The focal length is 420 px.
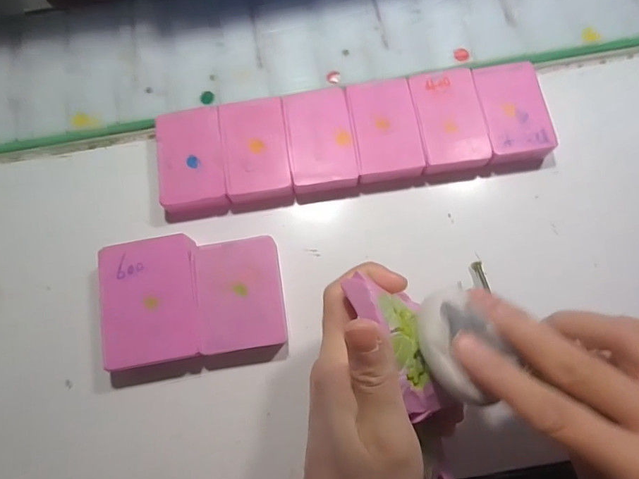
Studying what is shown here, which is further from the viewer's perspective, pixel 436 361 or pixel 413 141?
pixel 413 141

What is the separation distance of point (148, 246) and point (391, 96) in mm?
191

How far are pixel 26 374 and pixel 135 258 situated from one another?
0.102 metres

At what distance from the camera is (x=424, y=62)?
0.310 metres

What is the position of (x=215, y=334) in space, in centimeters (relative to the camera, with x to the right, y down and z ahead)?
(-6.4, 5.8, 25.7)

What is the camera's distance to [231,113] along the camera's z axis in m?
0.294

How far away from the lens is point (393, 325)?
0.188 meters

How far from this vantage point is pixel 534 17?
0.315 meters

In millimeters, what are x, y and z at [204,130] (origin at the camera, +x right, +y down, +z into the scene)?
(-80, -76, 290)

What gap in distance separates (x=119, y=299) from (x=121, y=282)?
11 millimetres

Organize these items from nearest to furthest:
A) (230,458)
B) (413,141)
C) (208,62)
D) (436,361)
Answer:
(436,361) < (230,458) < (413,141) < (208,62)

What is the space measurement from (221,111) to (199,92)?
0.032 meters

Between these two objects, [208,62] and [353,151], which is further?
[208,62]

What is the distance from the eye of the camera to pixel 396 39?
31.4 cm

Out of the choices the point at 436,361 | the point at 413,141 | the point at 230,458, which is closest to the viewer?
the point at 436,361

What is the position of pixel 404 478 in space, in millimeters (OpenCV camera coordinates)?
(34, 95, 168)

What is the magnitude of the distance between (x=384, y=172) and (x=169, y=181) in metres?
0.146

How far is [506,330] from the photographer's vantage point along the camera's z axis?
0.591 ft

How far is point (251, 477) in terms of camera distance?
25.0 cm

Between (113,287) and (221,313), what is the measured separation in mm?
70

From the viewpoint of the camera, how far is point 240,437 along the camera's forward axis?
257 mm

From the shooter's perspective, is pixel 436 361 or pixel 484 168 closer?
pixel 436 361

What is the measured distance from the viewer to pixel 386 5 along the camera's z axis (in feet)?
1.052
